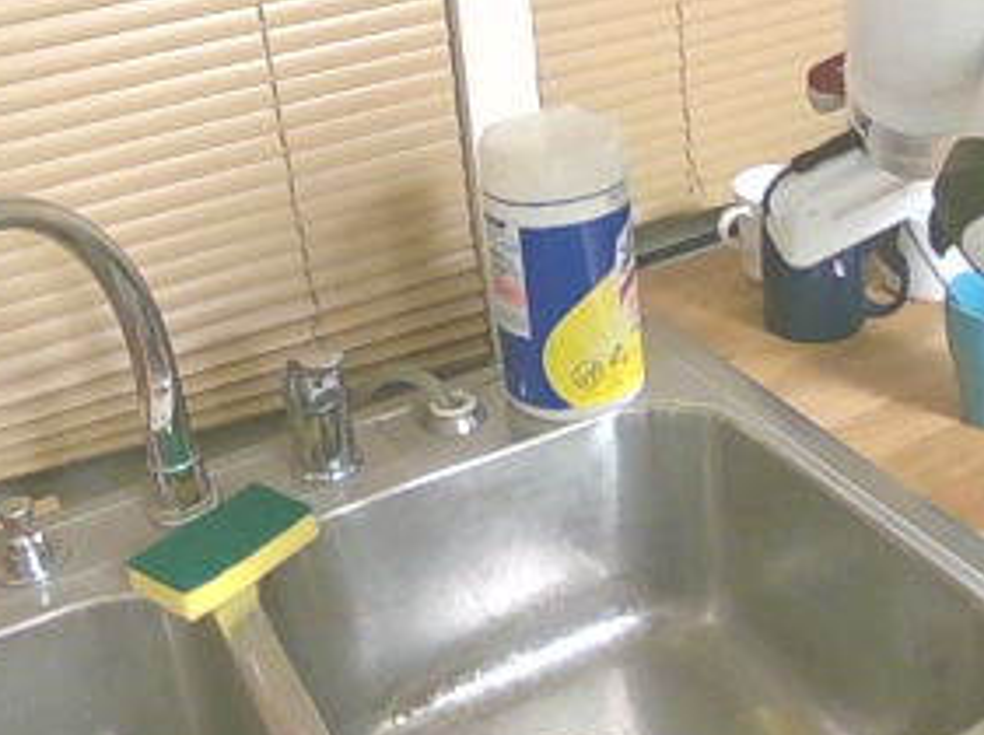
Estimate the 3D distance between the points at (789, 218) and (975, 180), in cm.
18.6
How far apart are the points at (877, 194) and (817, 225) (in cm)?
4.1
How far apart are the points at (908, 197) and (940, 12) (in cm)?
20.0
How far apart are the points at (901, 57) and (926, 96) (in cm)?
3.5
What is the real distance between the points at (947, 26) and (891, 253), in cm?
26.6
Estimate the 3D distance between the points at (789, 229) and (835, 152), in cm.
5.6
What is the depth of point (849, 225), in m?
0.839
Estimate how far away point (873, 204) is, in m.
0.831
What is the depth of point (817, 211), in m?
0.808
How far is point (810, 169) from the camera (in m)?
0.795
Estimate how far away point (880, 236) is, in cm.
88.3
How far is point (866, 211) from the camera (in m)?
0.834
